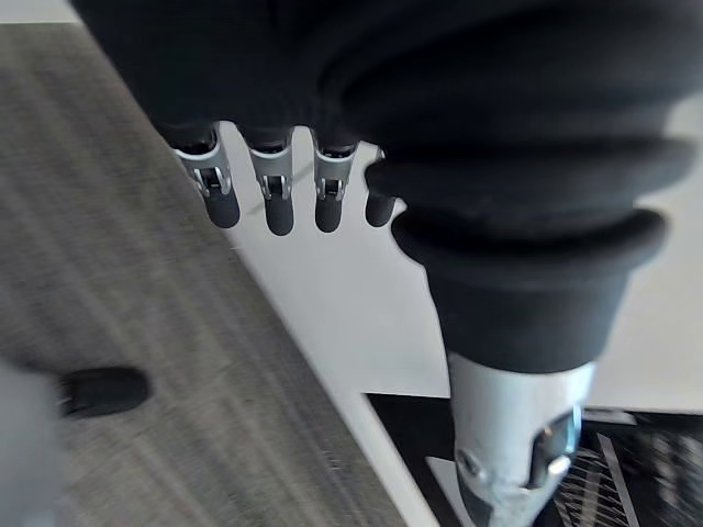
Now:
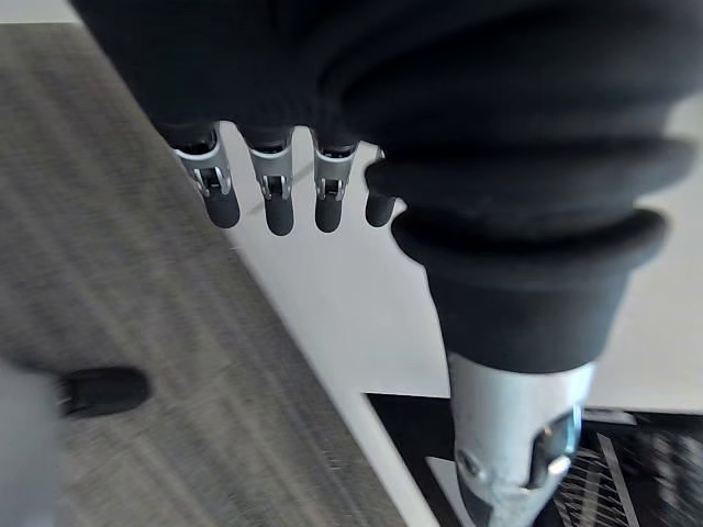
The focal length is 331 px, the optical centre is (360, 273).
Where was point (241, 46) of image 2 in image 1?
on the gripper
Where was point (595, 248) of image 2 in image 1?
on the gripper
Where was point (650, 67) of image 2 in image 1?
on the gripper
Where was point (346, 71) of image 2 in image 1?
on the gripper
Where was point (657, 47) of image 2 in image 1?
on the gripper
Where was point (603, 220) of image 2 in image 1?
on the gripper
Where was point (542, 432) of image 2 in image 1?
on the gripper
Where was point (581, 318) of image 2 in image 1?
on the gripper
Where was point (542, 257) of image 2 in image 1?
on the gripper
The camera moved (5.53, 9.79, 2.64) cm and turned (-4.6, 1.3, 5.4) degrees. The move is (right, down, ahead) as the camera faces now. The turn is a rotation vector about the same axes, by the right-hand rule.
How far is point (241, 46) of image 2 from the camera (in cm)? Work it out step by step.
Same point in image 1: it moves with the camera, so can't triangulate
Depth by eye: about 5.7 cm
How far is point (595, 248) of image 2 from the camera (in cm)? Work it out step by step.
Same point in image 1: it moves with the camera, so can't triangulate
Depth by eye: about 5.7 cm
